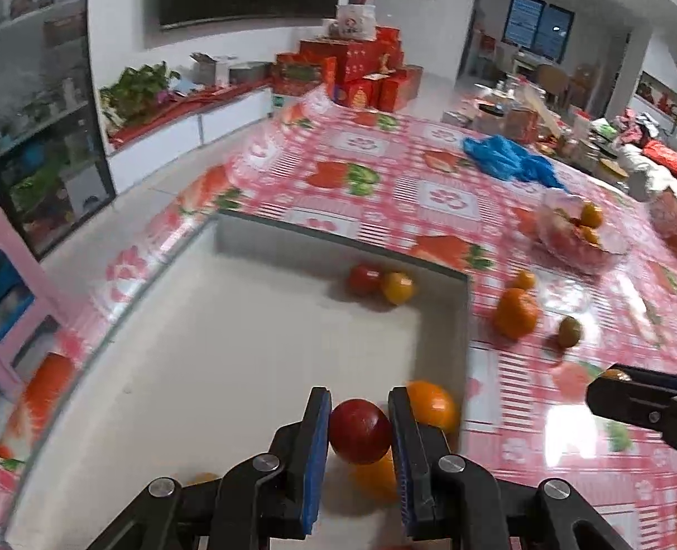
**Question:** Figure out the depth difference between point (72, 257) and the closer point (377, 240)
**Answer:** Approx. 72.9 centimeters.

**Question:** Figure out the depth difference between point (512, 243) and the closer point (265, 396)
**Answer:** Approx. 14.9 centimeters.

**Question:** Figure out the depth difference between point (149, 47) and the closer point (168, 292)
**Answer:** Approx. 104.5 centimeters.

